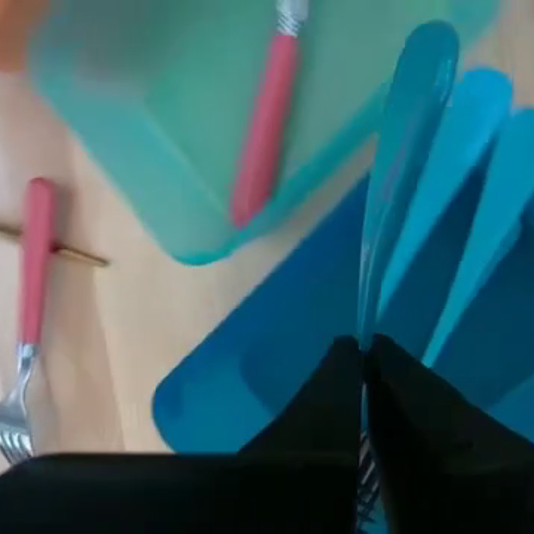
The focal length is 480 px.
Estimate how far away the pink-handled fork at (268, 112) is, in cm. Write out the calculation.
Physical span ≈ 1.7 cm
Endpoints: (254, 109), (288, 118)
Span in the image = √((288 - 254)² + (118 - 109)²) = 35 px
Distance = focal length × physical span / span in the image = 480 × 1.7 / 35 = 23.3 cm
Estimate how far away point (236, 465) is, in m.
0.035
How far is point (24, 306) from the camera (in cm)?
28.0
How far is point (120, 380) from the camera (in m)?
0.286
